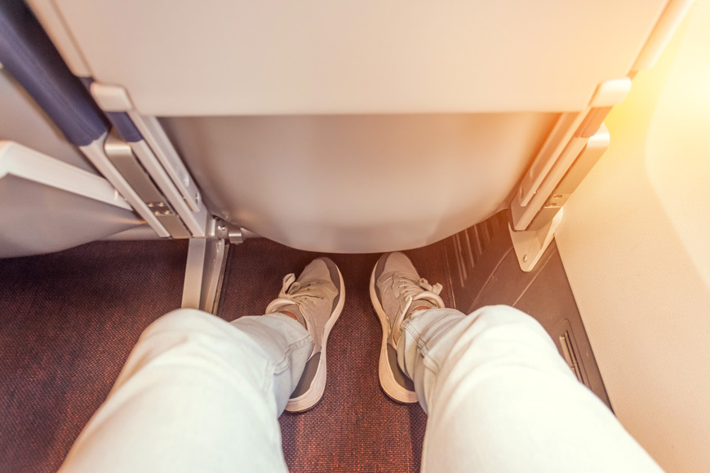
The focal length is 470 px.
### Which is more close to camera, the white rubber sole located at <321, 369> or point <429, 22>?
Point <429, 22>, I think.

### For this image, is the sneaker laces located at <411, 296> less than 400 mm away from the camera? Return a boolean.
false

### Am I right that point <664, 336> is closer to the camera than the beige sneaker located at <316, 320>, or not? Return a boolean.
true

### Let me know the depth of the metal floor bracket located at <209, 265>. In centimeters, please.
Roughly 83.6 cm.

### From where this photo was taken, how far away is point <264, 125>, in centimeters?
Roughly 44.2 cm from the viewpoint.

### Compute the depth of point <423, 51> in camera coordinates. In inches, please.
Somewhere near 14.5 in.

